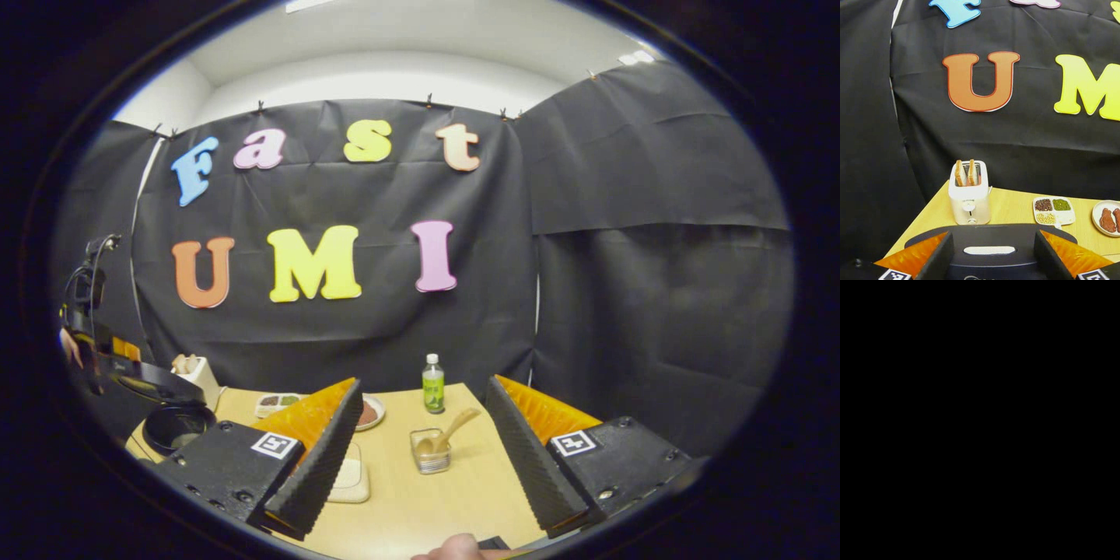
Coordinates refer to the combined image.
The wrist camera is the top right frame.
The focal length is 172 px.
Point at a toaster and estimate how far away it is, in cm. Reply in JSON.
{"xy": [969, 195], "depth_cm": 45.2}
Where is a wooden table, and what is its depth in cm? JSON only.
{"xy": [1017, 205], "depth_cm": 63.1}
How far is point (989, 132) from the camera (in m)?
0.720
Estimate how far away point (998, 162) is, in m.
0.765
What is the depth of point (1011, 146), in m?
0.724
